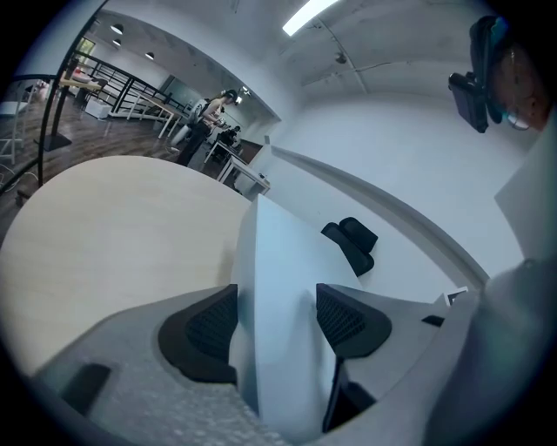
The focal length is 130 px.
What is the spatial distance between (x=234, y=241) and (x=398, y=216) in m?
1.197

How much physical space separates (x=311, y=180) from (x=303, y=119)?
66.17 inches

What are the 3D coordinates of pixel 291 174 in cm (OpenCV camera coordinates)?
(21.6, -76.7, 208.7)

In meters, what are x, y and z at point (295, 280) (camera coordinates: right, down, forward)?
(0.015, 0.053, 0.110)

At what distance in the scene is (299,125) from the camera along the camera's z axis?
7.590ft

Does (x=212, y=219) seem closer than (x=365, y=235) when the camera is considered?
Yes

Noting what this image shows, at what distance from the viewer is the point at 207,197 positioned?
0.472 m

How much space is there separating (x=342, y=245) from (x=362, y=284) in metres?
0.352

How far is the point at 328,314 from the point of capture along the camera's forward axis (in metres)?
0.074

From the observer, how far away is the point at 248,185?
296.6 cm

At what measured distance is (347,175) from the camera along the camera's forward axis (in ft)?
4.034

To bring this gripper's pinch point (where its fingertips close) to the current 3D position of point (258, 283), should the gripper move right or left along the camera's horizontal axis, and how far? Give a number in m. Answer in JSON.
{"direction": "left", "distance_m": 0.023}

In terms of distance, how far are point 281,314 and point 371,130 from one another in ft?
6.092

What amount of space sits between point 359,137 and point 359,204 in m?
0.830

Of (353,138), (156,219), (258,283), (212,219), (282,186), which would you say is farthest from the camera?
(282,186)

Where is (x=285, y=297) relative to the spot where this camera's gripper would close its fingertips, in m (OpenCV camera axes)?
(-0.002, 0.008, -0.013)

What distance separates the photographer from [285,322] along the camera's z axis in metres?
0.082

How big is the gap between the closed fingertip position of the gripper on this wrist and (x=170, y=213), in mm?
325

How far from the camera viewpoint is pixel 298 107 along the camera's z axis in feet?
8.481

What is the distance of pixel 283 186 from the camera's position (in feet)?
6.908

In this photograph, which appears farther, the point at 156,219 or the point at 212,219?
the point at 212,219

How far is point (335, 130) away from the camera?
5.060 ft

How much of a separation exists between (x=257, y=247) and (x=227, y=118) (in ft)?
19.142

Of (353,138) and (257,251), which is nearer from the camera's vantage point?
(257,251)

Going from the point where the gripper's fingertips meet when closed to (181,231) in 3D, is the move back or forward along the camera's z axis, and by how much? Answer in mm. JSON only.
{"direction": "forward", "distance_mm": 153}

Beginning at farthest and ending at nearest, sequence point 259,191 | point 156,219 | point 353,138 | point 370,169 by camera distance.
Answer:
point 259,191
point 353,138
point 370,169
point 156,219

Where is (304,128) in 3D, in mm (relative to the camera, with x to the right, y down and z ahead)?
(490, -1738, 2140)
